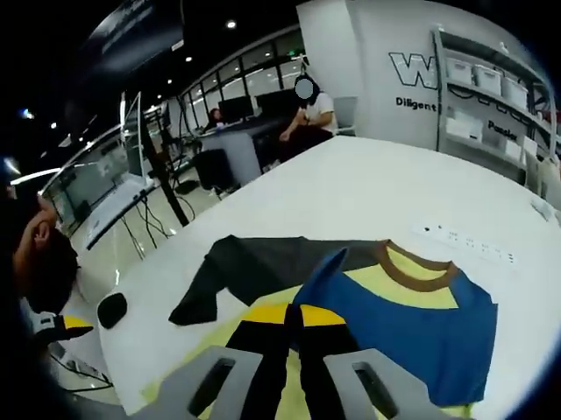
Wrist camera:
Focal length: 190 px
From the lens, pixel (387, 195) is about 0.381 m away.
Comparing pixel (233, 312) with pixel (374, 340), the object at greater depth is pixel (233, 312).
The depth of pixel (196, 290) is 0.246 m.
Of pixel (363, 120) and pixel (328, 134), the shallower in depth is pixel (328, 134).
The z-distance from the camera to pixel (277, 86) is 2.875 m.
